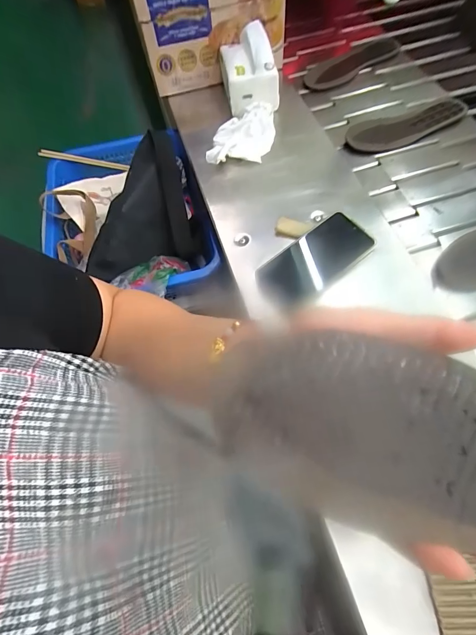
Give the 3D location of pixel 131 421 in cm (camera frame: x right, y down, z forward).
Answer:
(-5.9, 5.8, 18.4)

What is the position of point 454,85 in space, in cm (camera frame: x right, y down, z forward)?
(48.1, -51.6, 73.4)

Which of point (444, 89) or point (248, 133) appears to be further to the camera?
point (444, 89)

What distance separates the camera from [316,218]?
51.1cm

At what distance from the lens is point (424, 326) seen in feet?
0.534

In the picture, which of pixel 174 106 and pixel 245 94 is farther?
pixel 174 106

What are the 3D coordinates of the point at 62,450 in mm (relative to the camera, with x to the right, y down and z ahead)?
(-82, 62, 155)

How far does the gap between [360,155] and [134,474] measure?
2.227ft

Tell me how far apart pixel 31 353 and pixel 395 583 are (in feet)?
1.209

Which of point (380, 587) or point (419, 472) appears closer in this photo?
point (419, 472)

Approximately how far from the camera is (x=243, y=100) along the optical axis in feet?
2.032

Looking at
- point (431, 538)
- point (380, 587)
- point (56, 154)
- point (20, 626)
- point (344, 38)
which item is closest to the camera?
point (20, 626)

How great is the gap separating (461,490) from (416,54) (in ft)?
3.320

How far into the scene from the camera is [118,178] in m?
0.731

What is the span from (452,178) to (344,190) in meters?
0.210

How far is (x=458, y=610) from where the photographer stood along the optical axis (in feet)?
0.967

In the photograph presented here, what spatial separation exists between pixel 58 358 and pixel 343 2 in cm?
133.4

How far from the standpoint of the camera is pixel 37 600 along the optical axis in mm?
117

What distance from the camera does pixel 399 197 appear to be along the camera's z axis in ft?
1.921

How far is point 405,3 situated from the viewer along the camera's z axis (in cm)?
92.7

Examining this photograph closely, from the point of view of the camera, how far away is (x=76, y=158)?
0.724 m

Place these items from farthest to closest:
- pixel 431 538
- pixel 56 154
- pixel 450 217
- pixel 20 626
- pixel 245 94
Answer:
1. pixel 56 154
2. pixel 245 94
3. pixel 450 217
4. pixel 431 538
5. pixel 20 626

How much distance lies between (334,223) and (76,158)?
0.590m
